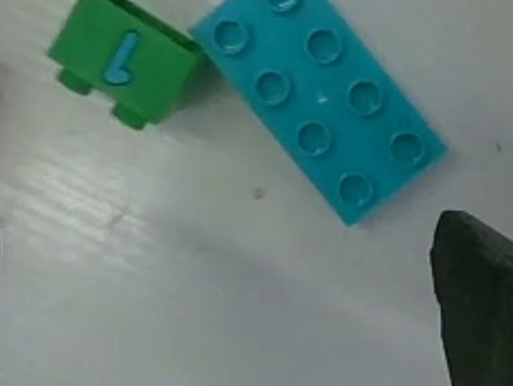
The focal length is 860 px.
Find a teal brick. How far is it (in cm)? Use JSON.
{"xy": [316, 117], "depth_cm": 21.1}
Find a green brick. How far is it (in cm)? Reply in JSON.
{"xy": [123, 62], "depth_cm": 20.1}
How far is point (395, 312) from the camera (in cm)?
23.3
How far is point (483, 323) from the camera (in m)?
0.117
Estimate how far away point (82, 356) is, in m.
0.242
